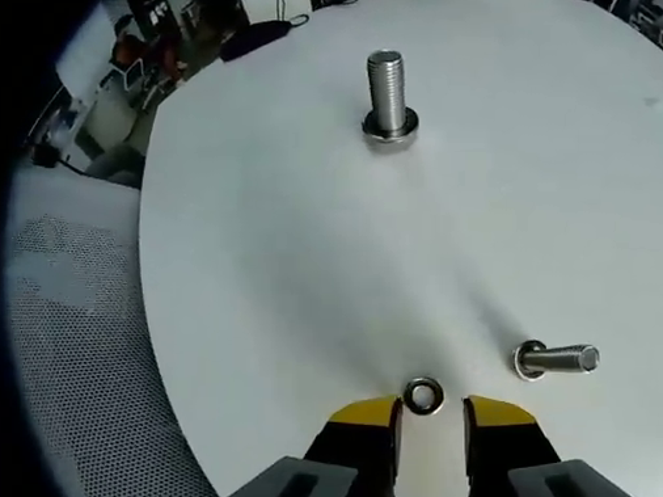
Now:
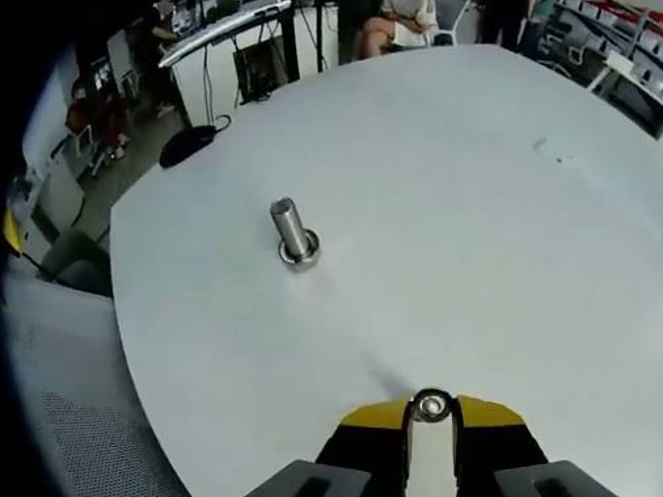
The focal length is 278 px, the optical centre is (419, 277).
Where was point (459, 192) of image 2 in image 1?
[579, 116]
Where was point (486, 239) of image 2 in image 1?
[609, 172]
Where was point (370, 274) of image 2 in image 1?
[479, 173]
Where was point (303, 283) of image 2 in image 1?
[390, 168]
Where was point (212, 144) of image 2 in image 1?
[286, 38]
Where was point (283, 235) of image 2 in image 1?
[376, 100]
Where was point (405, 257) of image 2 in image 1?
[523, 164]
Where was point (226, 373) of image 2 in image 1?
[259, 272]
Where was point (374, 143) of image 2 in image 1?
[481, 50]
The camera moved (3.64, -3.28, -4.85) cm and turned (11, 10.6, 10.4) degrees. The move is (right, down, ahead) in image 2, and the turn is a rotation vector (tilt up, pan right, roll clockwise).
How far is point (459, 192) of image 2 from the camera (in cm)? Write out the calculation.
In image 1: (579, 116)
Lens distortion: too large to triangulate
Depth by eye: about 28.0 cm
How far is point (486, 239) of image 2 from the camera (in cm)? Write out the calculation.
In image 1: (609, 172)
Lens distortion: too large to triangulate
Depth by eye: about 25.4 cm
